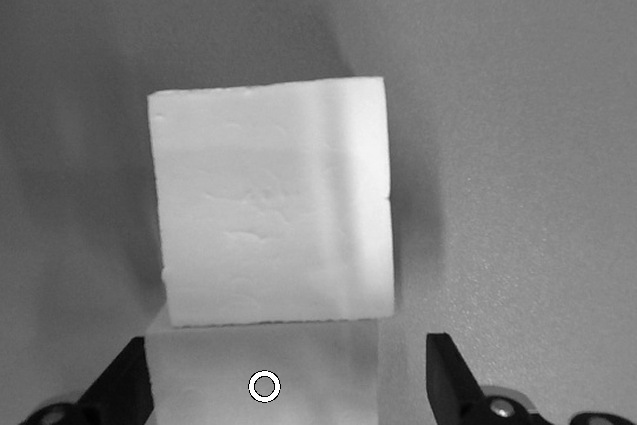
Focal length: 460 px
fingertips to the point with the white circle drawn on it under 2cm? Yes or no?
No.
